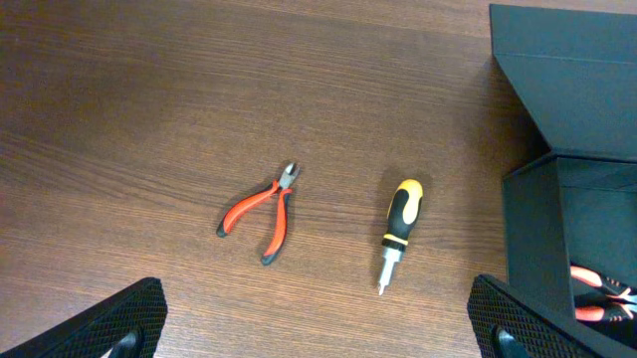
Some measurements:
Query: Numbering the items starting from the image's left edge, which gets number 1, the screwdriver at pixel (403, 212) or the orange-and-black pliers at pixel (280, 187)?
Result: the orange-and-black pliers
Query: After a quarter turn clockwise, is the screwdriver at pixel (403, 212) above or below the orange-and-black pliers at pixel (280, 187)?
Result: below
